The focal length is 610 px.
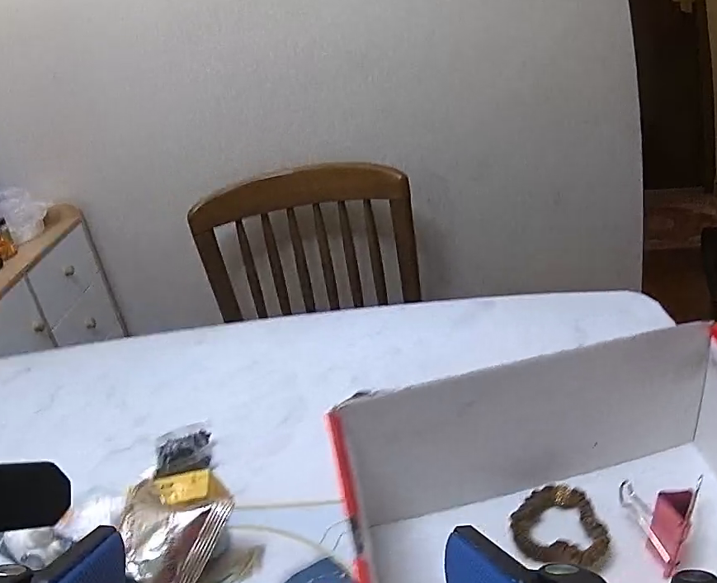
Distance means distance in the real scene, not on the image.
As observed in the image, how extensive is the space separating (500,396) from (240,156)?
3.393 feet

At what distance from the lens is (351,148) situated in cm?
128.5

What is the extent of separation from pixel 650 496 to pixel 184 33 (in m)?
1.180

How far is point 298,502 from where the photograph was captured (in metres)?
0.447

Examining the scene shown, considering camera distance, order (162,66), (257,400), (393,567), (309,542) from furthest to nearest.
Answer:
1. (162,66)
2. (257,400)
3. (309,542)
4. (393,567)

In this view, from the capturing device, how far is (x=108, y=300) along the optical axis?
4.608ft

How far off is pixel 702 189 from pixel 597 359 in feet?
9.883

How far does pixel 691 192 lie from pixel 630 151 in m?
1.935

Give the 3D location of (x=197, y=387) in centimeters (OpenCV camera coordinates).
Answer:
(-16.5, 9.7, 61.6)

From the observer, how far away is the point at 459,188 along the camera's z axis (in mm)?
1318

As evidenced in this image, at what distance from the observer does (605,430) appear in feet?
1.336

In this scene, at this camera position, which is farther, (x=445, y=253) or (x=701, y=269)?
(x=701, y=269)

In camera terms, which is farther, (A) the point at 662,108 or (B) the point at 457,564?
(A) the point at 662,108

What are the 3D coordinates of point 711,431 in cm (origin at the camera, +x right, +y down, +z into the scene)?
(26.5, 9.1, 39.6)

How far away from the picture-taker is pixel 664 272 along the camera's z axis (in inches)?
89.06

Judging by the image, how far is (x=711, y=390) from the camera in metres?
0.393

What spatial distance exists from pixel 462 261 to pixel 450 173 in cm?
20.8

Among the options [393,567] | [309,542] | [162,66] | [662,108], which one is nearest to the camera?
[393,567]

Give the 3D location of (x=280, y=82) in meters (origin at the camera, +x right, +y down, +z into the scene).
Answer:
(-0.150, -0.434, 1.223)

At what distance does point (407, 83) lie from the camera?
122.4 centimetres

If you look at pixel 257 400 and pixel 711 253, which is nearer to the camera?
pixel 257 400

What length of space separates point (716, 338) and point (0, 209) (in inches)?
53.51

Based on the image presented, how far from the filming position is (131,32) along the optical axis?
1.167 meters
